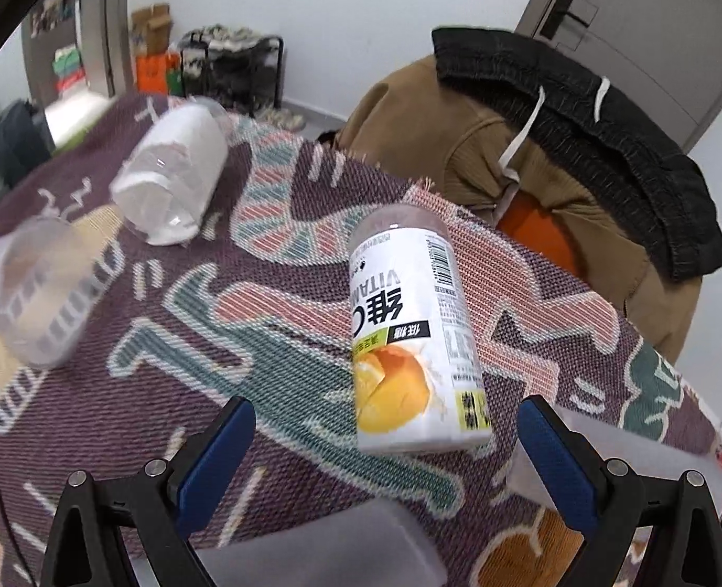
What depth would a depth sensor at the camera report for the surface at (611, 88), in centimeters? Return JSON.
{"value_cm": 26.4}
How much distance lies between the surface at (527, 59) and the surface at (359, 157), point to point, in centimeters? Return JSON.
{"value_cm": 26.8}
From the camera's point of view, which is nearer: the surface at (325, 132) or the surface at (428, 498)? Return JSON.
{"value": "surface at (428, 498)"}
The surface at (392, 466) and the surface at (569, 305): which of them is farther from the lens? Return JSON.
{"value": "surface at (569, 305)"}
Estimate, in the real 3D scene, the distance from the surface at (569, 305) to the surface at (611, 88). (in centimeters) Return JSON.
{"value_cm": 34.0}
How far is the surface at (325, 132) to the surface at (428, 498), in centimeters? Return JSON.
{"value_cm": 163.1}
